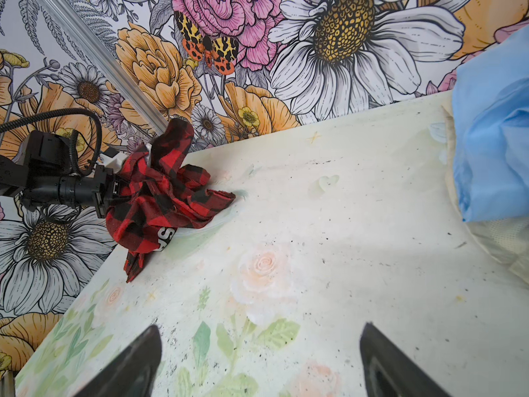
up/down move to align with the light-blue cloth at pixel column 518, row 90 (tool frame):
Up: 0.087 m.
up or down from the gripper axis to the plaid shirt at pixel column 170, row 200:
Down.
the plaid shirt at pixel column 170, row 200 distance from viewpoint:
0.443 m.
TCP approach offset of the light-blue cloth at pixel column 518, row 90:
0.144 m.
